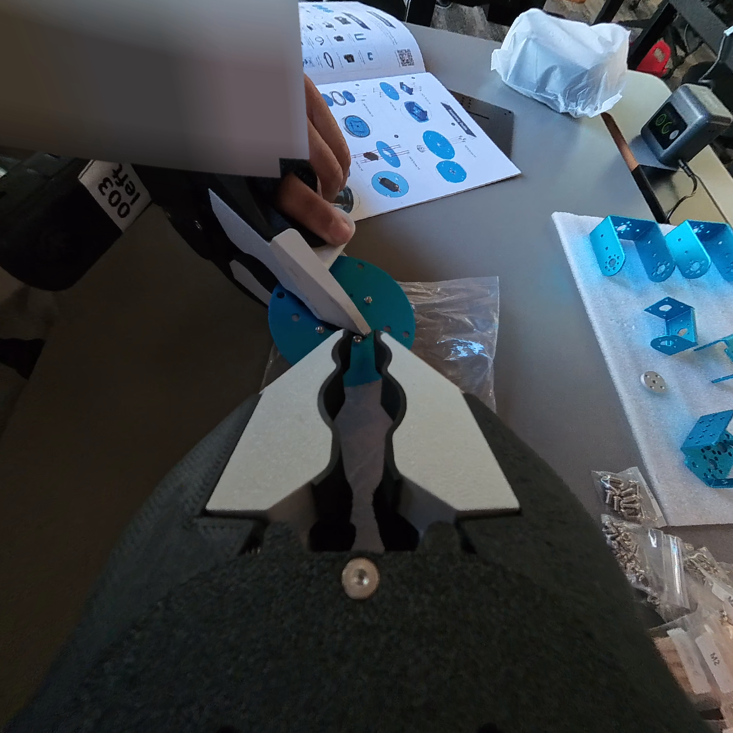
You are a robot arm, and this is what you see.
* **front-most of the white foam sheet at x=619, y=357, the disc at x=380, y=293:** The disc
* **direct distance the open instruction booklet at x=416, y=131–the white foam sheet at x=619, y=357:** 33.1 cm
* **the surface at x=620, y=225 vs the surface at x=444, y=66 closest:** The surface at x=620, y=225
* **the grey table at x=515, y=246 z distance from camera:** 31.7 cm
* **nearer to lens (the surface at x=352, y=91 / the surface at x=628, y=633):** The surface at x=628, y=633
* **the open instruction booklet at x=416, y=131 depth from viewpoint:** 36.6 cm
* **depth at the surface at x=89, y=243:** 16.4 cm
